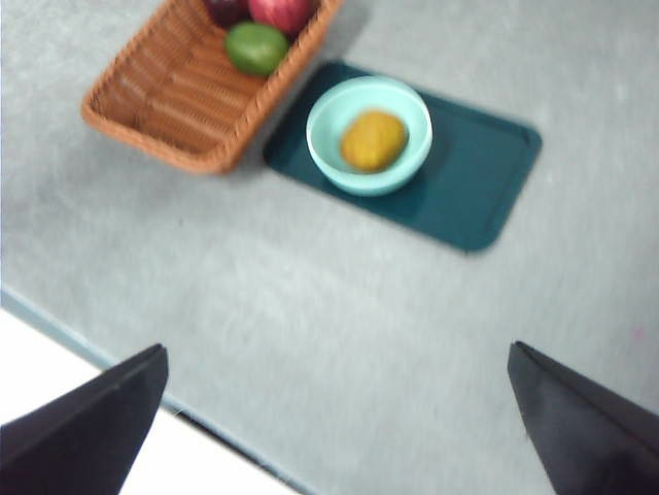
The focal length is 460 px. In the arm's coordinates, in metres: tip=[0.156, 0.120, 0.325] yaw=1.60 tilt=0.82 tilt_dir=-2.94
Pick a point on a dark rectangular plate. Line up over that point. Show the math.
Dark rectangular plate: pixel (458, 200)
Going straight down, the gripper lands at: (397, 432)
Offset right in the image ≈ 0.071 m
Offset up in the image ≈ 0.216 m
Image right, in the arm's axes = (cos(yaw), sin(yaw)) = (cos(1.60), sin(1.60)) = (-0.029, 1.000)
Image up, in the arm's axes = (-sin(yaw), cos(yaw)) = (-1.000, -0.029)
Move = offset right · image right + offset up · image up = 0.071 · (-0.029, 1.000) + 0.216 · (-1.000, -0.029) = (-0.218, 0.065) m
Target = tip + move = (0.156, 0.120) + (-0.218, 0.065) = (-0.062, 0.185) m
Distance to move = √((-0.218)² + 0.065²) = 0.227 m
Lined up already (within 0.02 m)? 0.227 ≥ 0.02, so no
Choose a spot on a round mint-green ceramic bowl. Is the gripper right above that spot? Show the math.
Round mint-green ceramic bowl: pixel (335, 110)
Going straight down, the gripper lands at: (397, 432)
Offset right in the image ≈ -0.047 m
Offset up in the image ≈ 0.301 m
Image right, in the arm's axes = (cos(yaw), sin(yaw)) = (cos(1.60), sin(1.60)) = (-0.029, 1.000)
Image up, in the arm's axes = (-sin(yaw), cos(yaw)) = (-1.000, -0.029)
Move = offset right · image right + offset up · image up = -0.047 · (-0.029, 1.000) + 0.301 · (-1.000, -0.029) = (-0.300, -0.056) m
Target = tip + move = (0.156, 0.120) + (-0.300, -0.056) = (-0.144, 0.064) m
Distance to move = √((-0.300)² + (-0.056)²) = 0.305 m
Lined up (within 0.02 m)? 0.305 ≥ 0.02, so no
